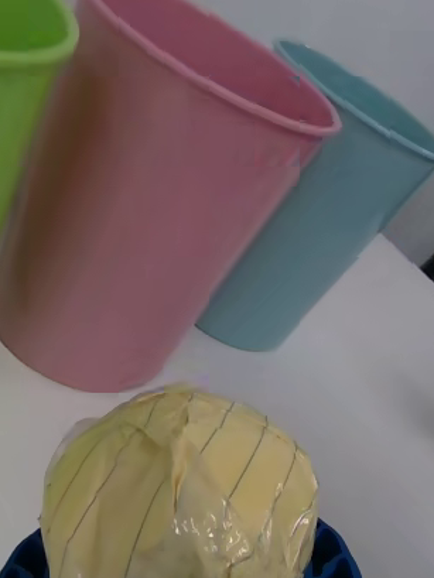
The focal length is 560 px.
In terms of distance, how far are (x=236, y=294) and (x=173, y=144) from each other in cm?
21.1

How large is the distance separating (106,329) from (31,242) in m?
0.070

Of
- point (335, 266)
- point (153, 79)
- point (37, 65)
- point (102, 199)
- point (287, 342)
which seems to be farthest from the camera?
point (287, 342)

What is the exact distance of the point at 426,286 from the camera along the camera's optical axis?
2.931 feet

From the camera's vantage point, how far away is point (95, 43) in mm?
275

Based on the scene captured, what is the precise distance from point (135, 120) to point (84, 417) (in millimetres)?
195

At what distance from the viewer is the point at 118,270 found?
1.061 feet

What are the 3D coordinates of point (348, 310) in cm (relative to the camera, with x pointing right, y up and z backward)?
(16.0, -2.7, -69.0)

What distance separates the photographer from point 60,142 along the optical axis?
0.992 feet

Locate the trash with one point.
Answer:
(180, 560)

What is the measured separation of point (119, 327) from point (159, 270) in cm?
5.0

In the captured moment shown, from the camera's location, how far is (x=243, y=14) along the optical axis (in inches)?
21.13

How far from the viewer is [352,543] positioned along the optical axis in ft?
1.289

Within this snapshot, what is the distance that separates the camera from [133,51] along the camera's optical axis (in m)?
0.263

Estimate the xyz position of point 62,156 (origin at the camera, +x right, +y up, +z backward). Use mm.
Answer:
(-83, 71, -303)

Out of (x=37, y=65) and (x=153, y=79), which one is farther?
(x=153, y=79)

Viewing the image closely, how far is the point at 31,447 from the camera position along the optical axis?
32.6 cm
